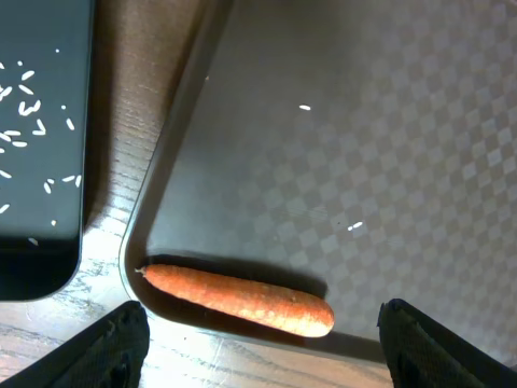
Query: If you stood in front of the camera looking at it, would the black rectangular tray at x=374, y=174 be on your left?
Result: yes
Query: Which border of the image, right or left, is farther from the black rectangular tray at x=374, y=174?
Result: left
